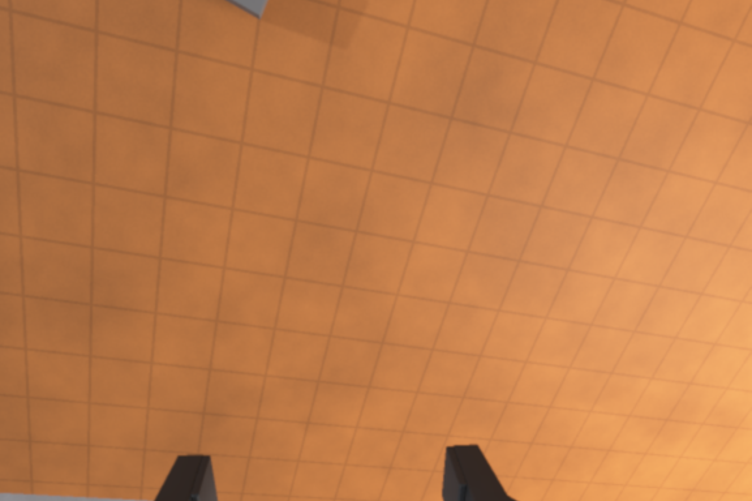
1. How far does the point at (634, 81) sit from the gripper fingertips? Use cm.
About 23.4 cm from the point at (634, 81).
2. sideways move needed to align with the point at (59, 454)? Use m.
About 0.160 m left, I think.
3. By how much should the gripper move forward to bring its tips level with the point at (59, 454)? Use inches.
Roughly 4.6 in.
